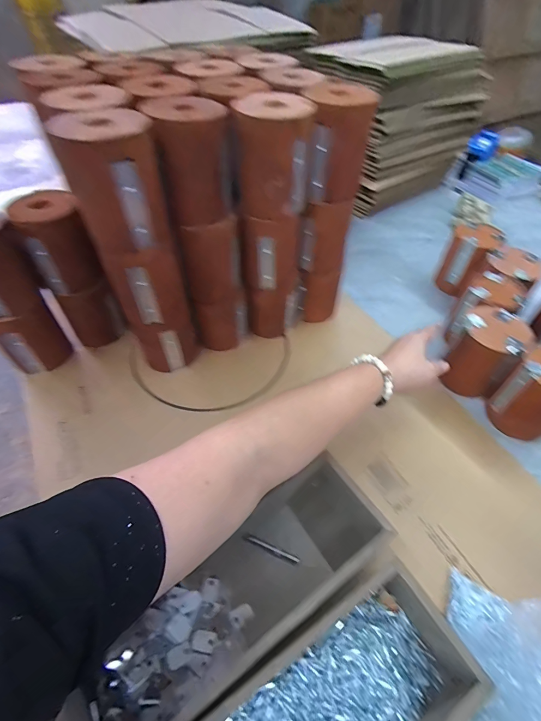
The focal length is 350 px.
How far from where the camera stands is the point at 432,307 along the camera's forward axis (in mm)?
603

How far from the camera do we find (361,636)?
0.963 ft

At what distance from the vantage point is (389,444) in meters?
0.458

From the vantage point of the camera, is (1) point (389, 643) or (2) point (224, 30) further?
(2) point (224, 30)

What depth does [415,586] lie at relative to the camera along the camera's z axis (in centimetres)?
28.4

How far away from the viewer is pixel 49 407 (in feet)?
1.521

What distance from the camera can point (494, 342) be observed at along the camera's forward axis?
407 millimetres

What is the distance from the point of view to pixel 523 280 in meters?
0.493

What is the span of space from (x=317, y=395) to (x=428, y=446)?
224 millimetres

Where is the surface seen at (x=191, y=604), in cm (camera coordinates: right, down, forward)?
(-7.2, 22.3, 32.0)

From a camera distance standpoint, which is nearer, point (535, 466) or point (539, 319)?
point (535, 466)

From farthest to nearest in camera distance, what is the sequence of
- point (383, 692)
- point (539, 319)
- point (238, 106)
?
point (539, 319) > point (238, 106) > point (383, 692)

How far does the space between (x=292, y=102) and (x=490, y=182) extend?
696 mm

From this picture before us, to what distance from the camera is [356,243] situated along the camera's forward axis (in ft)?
2.210

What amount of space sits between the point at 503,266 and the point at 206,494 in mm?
533

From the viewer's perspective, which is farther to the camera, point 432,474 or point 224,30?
point 224,30

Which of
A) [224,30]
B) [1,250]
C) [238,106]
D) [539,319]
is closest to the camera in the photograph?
[238,106]

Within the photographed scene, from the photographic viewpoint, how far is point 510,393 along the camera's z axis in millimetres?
414

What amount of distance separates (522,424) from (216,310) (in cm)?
44.5

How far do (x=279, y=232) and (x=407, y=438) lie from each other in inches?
12.15

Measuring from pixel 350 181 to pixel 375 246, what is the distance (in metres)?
0.279

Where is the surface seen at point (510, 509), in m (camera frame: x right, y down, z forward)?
(0.278, 0.172, 0.399)

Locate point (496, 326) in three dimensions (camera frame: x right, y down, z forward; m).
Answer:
(0.279, -0.041, 0.428)
